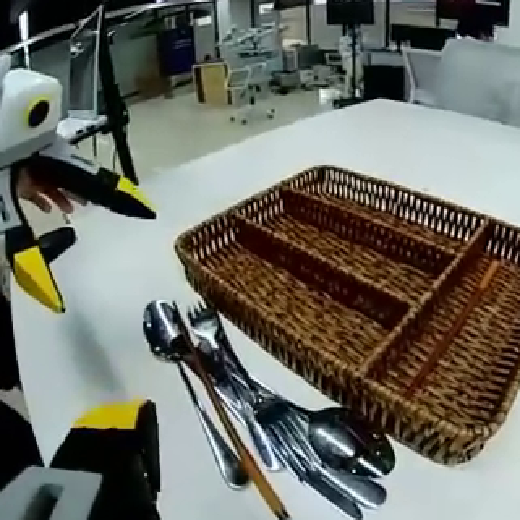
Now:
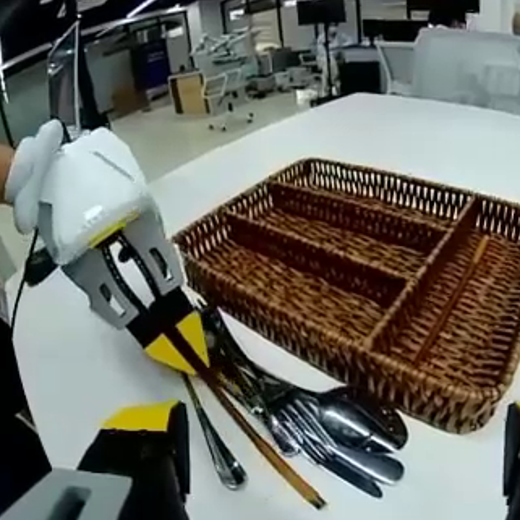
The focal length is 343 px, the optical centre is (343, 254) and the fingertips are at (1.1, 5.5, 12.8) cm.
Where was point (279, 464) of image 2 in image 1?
[257, 476]
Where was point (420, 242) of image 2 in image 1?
[428, 263]
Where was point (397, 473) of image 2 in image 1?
[380, 498]
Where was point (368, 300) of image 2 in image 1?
[370, 320]
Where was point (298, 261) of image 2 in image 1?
[304, 272]
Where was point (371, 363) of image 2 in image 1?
[365, 389]
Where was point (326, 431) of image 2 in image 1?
[313, 449]
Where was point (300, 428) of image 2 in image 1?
[287, 443]
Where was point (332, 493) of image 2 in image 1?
[310, 510]
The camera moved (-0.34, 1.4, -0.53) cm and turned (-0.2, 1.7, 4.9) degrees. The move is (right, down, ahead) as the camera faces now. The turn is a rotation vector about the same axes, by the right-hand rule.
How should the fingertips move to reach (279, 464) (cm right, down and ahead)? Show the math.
In image 1: (257, 476)
Lens distortion: too large to triangulate
Estimated depth ≈ 20.3 cm
Right of the camera ≈ -4.4 cm
Down from the camera ≈ 14.6 cm
From the fingertips = (right, down, depth) − fingertips = (-4.4, 14.6, 20.3) − (1.1, 5.5, 12.8) = (-5.5, 9.1, 7.5) cm
Between the fingers? no
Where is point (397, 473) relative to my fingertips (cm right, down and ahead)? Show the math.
In image 1: (380, 498)
Lens distortion: too large to triangulate
Estimated depth ≈ 19.4 cm
Right of the camera ≈ 3.7 cm
Down from the camera ≈ 14.7 cm
From the fingertips = (right, down, depth) − fingertips = (3.7, 14.7, 19.4) − (1.1, 5.5, 12.8) = (2.6, 9.2, 6.6) cm
Between the fingers? no
